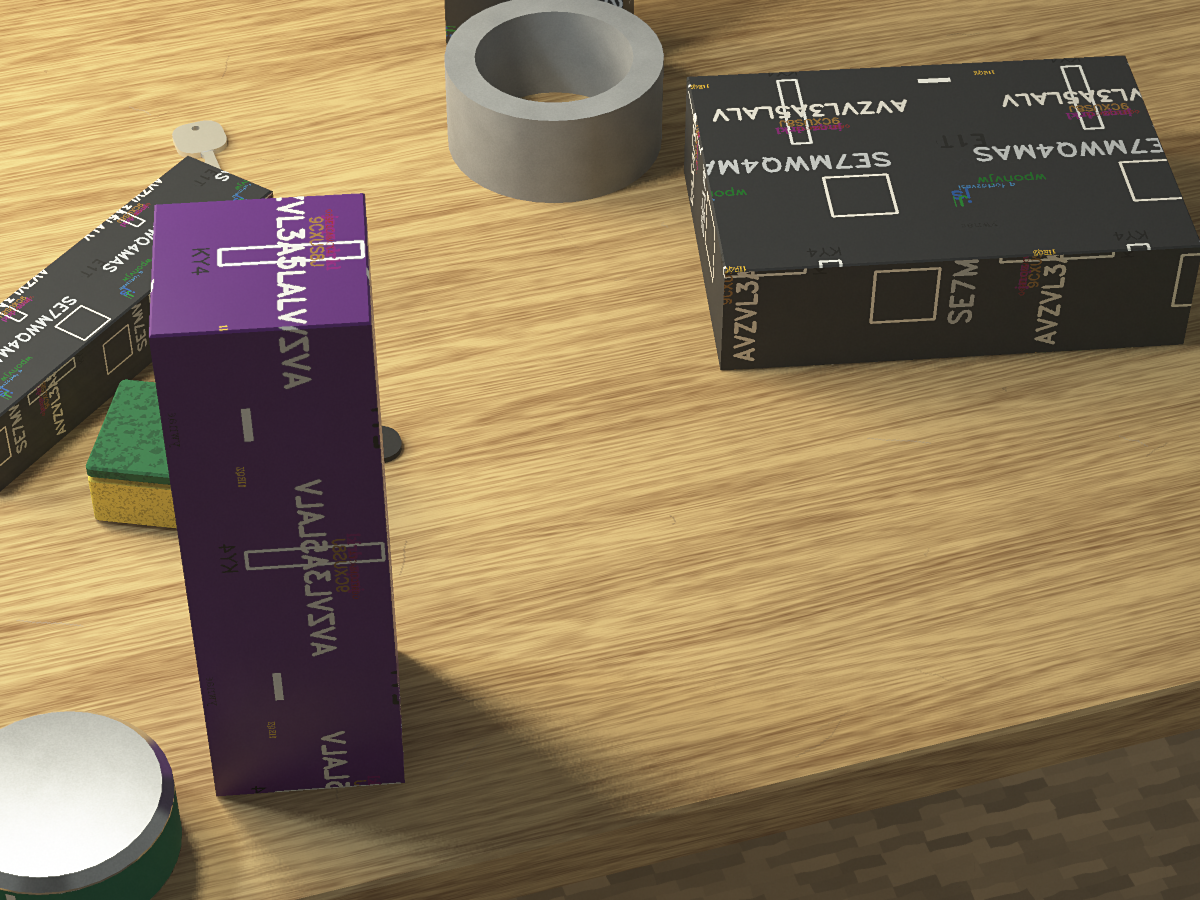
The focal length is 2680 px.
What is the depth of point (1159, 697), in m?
1.050
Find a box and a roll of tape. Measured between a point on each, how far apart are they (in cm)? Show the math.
Box: at (935, 213), depth ≈ 117.9 cm
Roll of tape: at (559, 133), depth ≈ 125.0 cm
Difference in the image plane ≈ 17.2 cm
Depth difference = 125.0 − 117.9 = 7.1 cm
Total distance = √(difference in the image plane² + depth difference²) = √(17.2² + 7.1²) = 18.6 cm
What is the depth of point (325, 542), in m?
0.924
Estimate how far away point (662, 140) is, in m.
1.314
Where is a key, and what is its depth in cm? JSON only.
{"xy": [200, 140], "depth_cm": 130.8}
